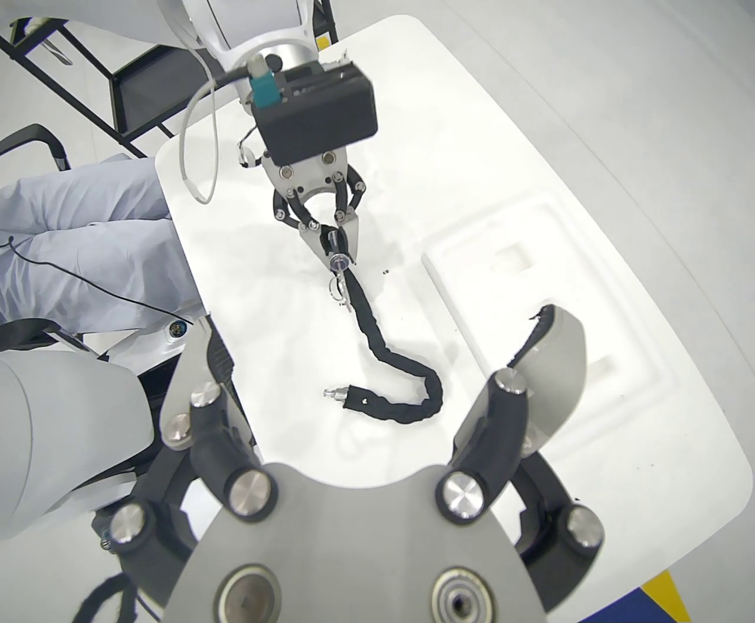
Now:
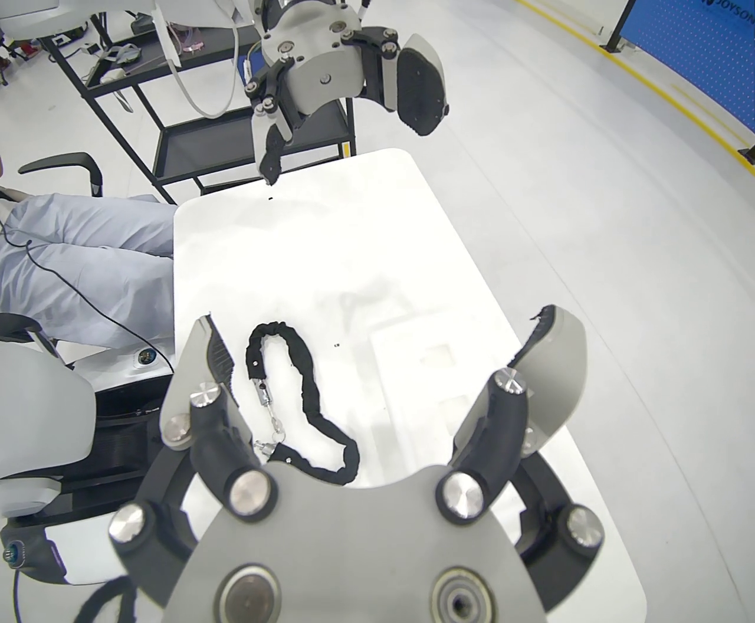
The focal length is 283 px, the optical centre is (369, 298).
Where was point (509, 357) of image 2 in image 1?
[591, 246]
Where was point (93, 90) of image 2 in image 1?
[20, 46]
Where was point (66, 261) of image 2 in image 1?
[59, 249]
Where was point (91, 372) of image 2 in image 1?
[127, 357]
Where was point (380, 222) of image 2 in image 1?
[400, 114]
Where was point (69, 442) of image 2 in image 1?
[129, 434]
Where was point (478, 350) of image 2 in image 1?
[555, 244]
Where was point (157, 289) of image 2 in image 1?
[164, 256]
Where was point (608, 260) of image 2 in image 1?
[645, 128]
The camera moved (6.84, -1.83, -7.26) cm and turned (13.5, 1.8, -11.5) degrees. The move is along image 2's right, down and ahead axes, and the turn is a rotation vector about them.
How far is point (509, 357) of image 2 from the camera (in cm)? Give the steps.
Match in image 1: (591, 246)
Lens distortion: too large to triangulate
Estimated depth ≈ 46.5 cm
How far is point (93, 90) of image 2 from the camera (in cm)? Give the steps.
Match in image 1: (20, 46)
Lens distortion: too large to triangulate
Estimated depth ≈ 73.3 cm
